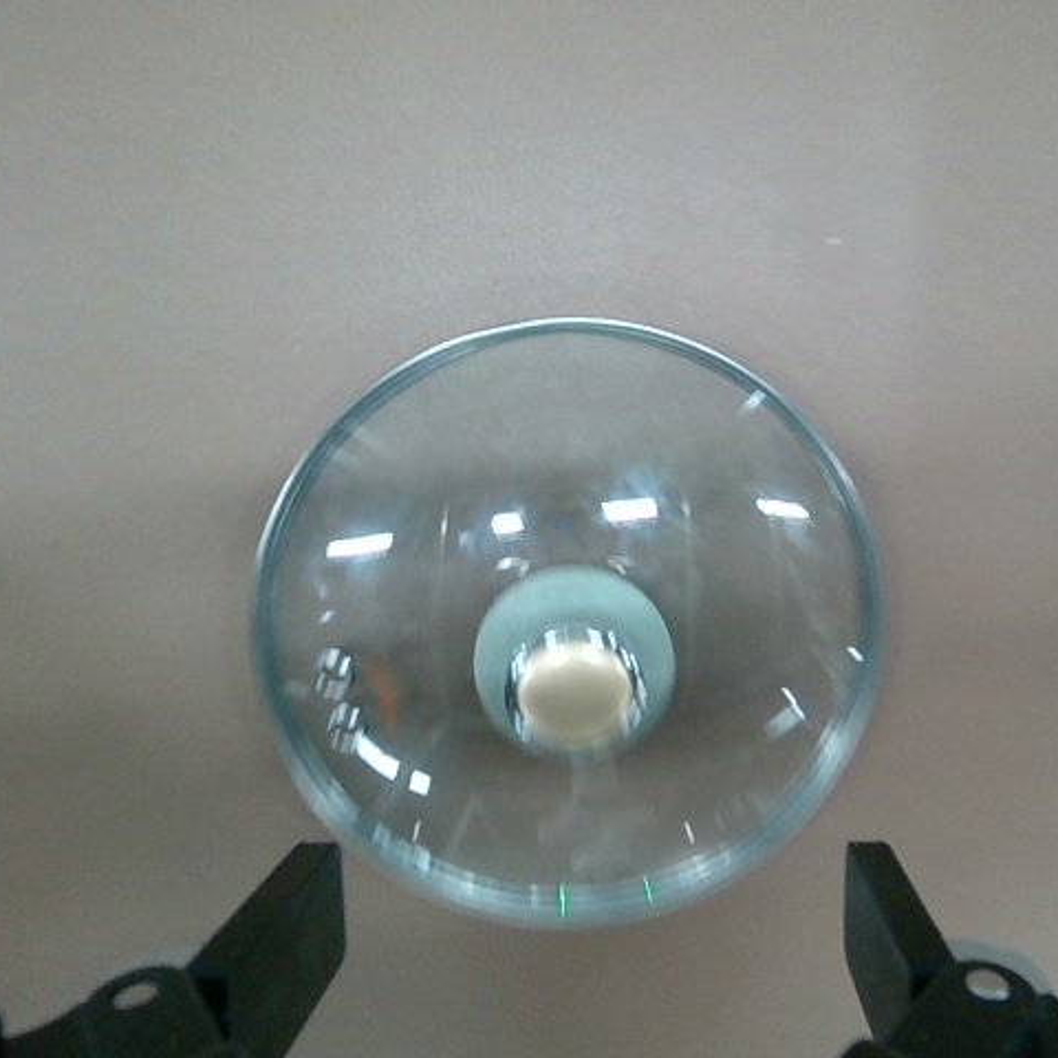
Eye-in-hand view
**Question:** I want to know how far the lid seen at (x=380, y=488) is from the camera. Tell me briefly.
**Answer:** Close to 12.6 inches.

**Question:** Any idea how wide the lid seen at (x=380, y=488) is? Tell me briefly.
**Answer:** Around 9.7 inches across.

